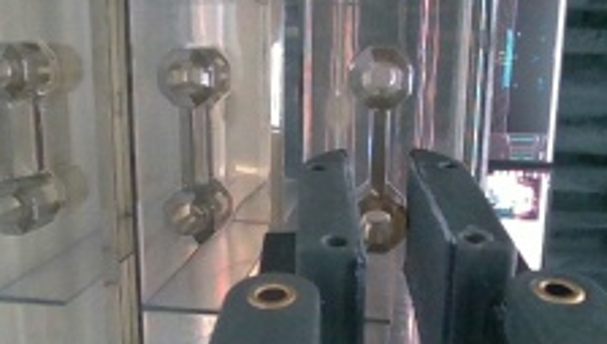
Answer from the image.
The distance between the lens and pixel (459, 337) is 7.8 cm.
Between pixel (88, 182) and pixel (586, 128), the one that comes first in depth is pixel (88, 182).
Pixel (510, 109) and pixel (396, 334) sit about 149.7 cm from each other.
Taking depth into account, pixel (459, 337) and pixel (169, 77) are 5.6 cm apart.
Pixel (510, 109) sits 148.9 cm from the camera.
